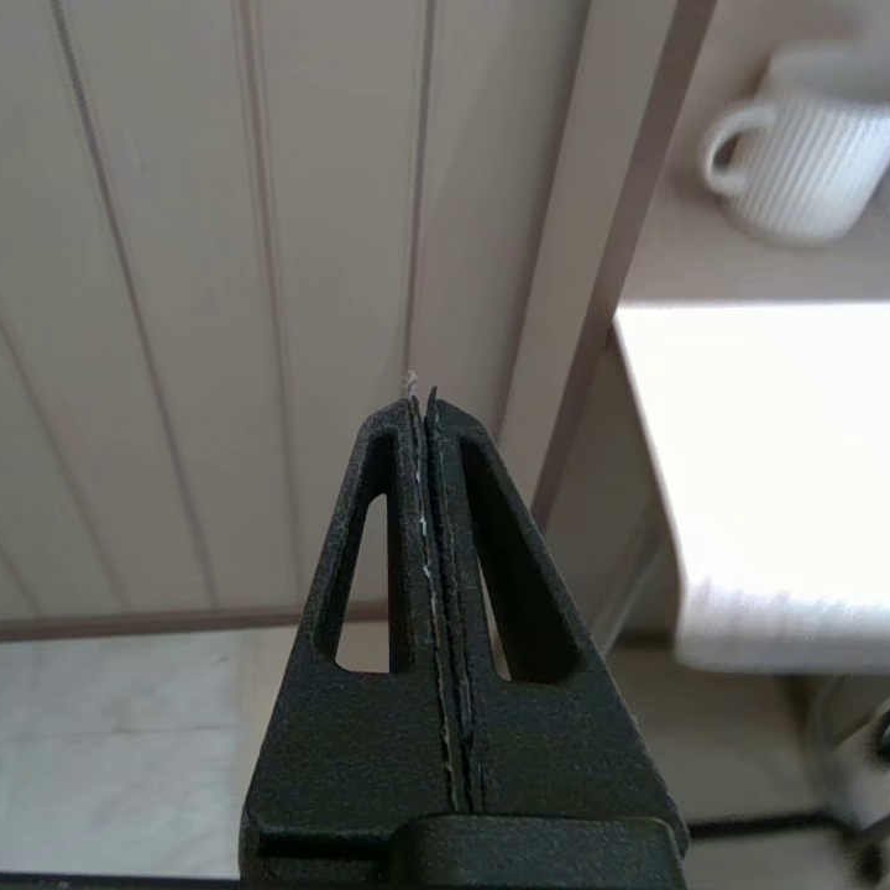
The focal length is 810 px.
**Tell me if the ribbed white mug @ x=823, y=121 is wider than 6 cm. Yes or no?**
Yes

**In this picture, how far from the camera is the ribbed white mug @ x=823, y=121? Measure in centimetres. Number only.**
48.9

